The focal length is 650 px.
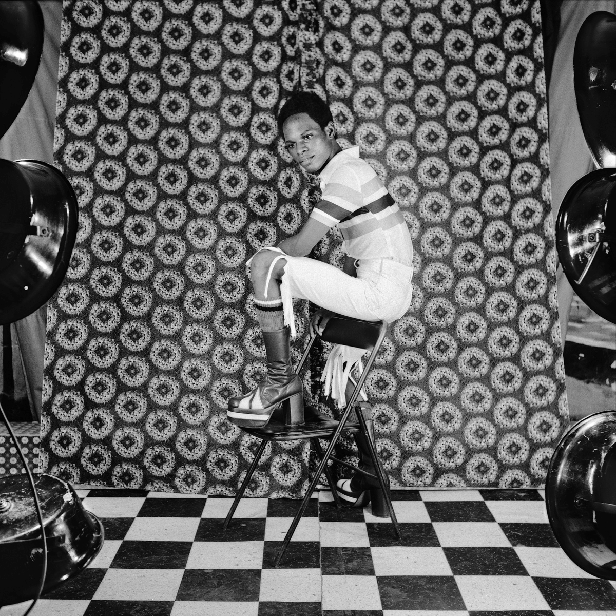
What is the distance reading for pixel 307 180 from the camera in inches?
121

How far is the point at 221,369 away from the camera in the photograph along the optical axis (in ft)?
10.4

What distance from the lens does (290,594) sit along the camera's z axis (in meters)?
2.26

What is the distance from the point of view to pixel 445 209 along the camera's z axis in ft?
10.5

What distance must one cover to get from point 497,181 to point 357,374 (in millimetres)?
1172

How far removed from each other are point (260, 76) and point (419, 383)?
1.67m

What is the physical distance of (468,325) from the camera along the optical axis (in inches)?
127

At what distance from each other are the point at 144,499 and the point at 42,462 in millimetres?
573

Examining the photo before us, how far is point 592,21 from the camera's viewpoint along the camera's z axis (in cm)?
175

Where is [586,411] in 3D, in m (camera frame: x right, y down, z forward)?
(1.56, 0.58, 3.65)

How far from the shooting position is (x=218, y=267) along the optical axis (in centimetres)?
315

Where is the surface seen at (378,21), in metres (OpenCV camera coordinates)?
(0.33, -1.36, 3.12)

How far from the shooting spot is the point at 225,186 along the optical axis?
3.13 meters

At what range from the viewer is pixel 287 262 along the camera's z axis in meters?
2.50

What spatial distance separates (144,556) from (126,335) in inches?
43.1

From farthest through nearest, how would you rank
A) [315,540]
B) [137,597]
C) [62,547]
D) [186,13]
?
[186,13]
[315,540]
[137,597]
[62,547]

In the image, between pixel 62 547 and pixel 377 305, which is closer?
pixel 62 547

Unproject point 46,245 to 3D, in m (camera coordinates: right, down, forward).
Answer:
(-0.64, -0.15, 1.60)

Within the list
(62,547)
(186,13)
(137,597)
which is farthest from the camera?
(186,13)

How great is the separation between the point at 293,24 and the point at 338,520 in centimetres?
228

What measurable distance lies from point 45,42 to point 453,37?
2.10 metres

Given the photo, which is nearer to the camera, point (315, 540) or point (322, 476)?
point (315, 540)

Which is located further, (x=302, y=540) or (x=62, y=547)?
(x=302, y=540)
